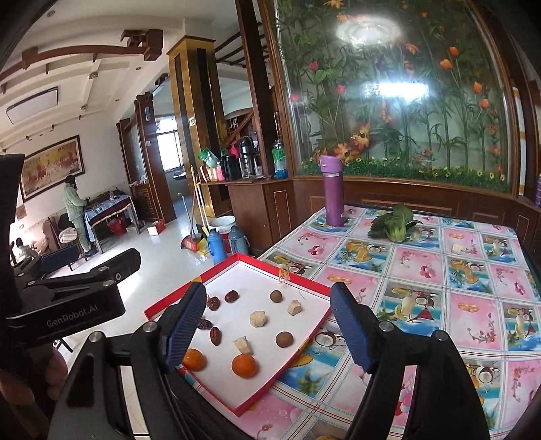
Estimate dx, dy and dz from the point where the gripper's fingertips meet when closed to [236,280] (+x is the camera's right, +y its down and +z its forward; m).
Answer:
(-0.070, 0.075, 0.309)

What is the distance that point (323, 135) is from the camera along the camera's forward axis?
141.6 centimetres

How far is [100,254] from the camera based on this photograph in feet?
8.71

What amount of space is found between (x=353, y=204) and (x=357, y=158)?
0.73 meters

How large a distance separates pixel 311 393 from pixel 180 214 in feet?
13.48

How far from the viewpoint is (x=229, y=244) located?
2.00 metres

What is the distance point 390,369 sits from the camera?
2.05 inches

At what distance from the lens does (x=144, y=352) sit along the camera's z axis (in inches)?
2.36

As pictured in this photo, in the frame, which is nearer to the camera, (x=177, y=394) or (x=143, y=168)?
(x=177, y=394)

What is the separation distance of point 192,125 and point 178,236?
1.62 meters

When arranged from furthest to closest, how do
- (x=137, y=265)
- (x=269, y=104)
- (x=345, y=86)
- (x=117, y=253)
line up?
(x=117, y=253) > (x=269, y=104) > (x=345, y=86) > (x=137, y=265)

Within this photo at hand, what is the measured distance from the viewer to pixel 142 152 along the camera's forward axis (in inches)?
122.50

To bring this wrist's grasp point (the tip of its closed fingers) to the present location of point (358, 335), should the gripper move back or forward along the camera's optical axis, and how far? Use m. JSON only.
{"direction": "back", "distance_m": 0.052}

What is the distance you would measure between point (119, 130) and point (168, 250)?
3.58 meters

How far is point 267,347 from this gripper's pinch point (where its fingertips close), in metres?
0.20

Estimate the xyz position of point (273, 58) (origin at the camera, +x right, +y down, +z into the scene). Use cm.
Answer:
(3.8, -134.8, 123.9)

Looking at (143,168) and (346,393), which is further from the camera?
(143,168)

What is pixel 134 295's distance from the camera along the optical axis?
1.62 meters

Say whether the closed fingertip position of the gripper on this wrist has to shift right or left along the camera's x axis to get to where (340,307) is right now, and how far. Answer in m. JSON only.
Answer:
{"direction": "right", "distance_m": 0.038}

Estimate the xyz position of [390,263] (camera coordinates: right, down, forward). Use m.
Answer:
(0.283, 0.080, 0.419)

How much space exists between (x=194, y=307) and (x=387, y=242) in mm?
540

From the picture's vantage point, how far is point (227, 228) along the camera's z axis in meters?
1.95

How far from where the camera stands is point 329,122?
4.383ft

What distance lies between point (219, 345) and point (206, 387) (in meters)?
0.08

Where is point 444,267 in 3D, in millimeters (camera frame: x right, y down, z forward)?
(405, 89, 344)

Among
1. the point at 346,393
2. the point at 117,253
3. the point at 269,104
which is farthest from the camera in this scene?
the point at 117,253

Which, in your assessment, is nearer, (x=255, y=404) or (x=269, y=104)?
(x=255, y=404)
